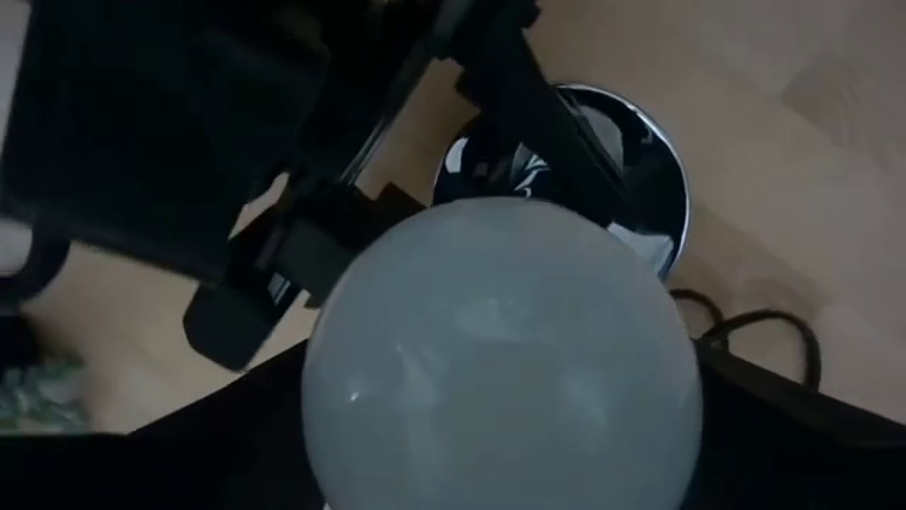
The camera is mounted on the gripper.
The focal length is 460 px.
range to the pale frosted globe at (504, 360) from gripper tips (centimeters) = 5
